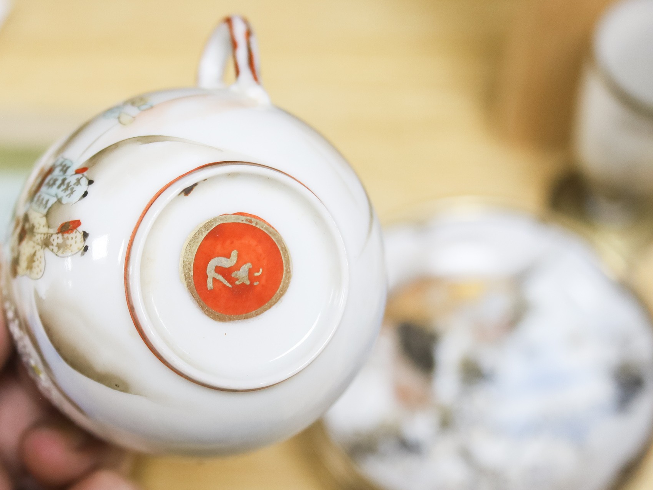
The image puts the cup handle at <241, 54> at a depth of 20 cm.
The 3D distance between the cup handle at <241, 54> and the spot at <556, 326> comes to 14 cm.
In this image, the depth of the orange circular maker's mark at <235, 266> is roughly 17 cm.
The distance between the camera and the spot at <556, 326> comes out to 28 cm.
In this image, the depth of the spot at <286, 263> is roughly 17 cm.
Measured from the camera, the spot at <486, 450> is 26 cm away.
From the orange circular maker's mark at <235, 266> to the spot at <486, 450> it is 13 cm.
